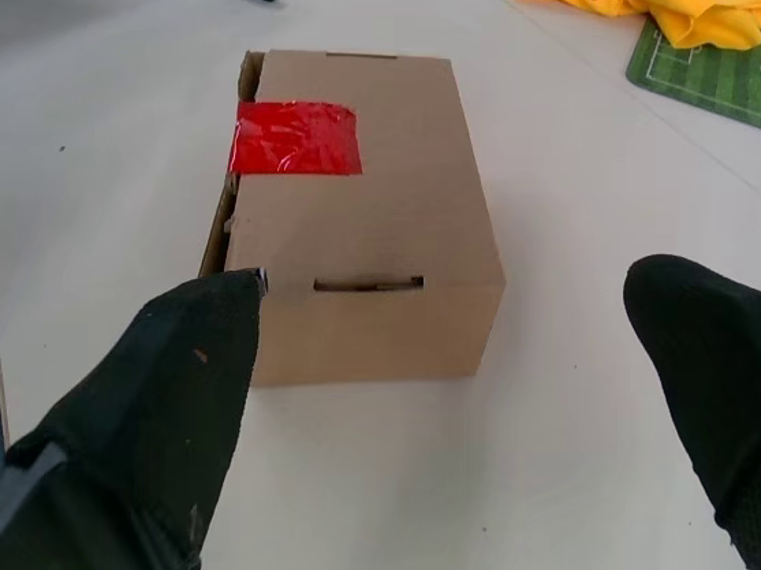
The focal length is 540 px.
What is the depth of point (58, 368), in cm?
20.3
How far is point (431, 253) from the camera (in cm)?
17.0
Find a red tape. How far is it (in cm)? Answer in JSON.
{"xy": [298, 136], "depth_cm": 20.1}
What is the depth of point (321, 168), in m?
0.19
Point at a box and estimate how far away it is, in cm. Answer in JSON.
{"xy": [380, 259], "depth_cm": 16.6}
